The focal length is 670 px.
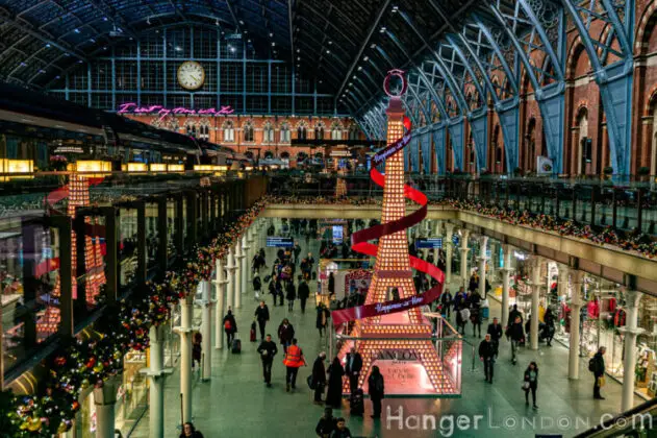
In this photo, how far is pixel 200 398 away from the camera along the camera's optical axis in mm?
16094

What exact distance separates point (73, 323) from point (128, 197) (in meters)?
2.96

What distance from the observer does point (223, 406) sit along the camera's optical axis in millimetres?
15516

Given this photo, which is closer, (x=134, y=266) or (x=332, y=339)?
(x=134, y=266)

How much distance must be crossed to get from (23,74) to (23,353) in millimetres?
79851

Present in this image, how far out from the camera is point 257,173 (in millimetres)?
38406

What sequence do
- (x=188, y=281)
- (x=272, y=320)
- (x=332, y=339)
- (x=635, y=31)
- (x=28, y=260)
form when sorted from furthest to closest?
(x=272, y=320) > (x=635, y=31) > (x=332, y=339) > (x=188, y=281) > (x=28, y=260)

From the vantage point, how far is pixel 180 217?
1172 centimetres

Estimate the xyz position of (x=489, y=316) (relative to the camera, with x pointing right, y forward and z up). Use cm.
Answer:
(674, 2784, -406)

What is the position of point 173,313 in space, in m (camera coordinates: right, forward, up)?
(-4.34, 18.64, -2.63)

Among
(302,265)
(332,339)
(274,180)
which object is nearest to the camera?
(332,339)

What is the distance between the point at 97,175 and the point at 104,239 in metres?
2.04

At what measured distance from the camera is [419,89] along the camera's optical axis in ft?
184

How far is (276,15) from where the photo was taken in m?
61.1

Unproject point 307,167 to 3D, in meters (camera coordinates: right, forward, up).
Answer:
(-1.86, 59.47, 4.60)

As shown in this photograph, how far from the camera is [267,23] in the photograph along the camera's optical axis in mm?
66062

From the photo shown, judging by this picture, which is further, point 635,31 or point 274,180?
point 274,180

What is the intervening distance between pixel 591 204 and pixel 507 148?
19274 millimetres

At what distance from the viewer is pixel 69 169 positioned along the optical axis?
46.5 ft

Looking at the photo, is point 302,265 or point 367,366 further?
point 302,265

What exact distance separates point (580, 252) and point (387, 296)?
16.6ft

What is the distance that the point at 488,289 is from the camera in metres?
31.6

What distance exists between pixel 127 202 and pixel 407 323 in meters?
10.9
